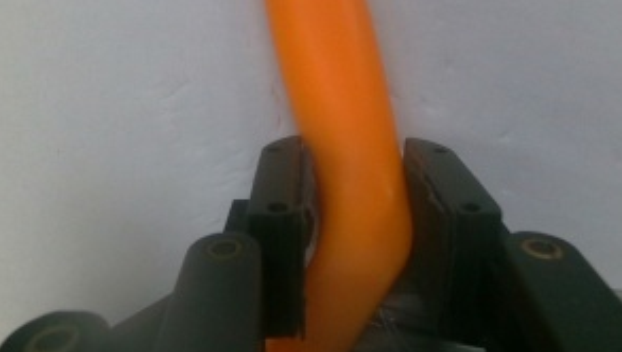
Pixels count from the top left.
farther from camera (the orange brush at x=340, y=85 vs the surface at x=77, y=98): The surface at x=77, y=98
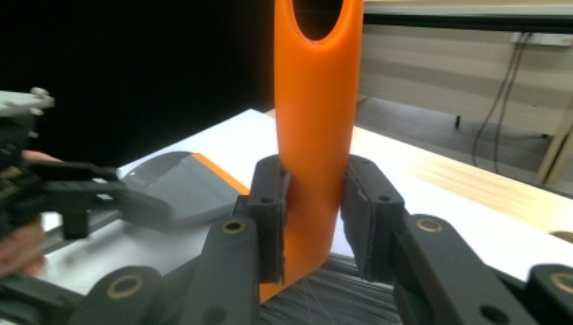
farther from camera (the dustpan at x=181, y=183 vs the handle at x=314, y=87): The dustpan
